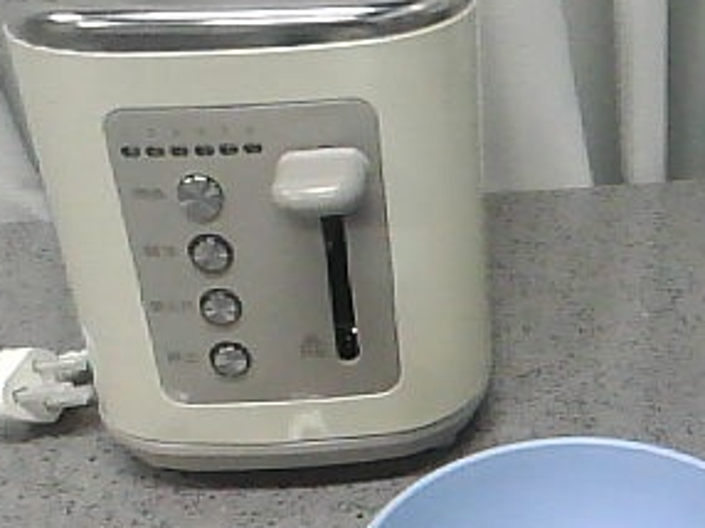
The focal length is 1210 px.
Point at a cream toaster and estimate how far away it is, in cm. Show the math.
Location: (245, 38)
Endpoints: (46, 177), (479, 150)
Apparent size = √((479 - 46)² + (177 - 150)²) = 434 px
True size ≈ 13.9 cm
Distance = focal length × true size / apparent size = 1210 × 13.9 / 434 = 38.8 cm
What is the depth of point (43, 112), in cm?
37.4
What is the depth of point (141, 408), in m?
0.430
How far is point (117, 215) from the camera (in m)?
0.388
